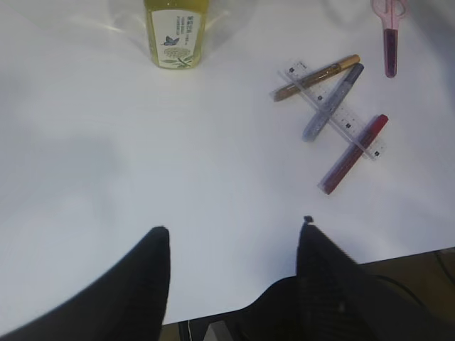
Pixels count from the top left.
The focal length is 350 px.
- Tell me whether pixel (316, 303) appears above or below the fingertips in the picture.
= Below.
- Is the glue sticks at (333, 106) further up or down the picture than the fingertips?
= Up.
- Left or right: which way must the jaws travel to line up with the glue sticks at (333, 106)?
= right
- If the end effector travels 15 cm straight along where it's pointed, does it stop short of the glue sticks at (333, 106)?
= Yes.
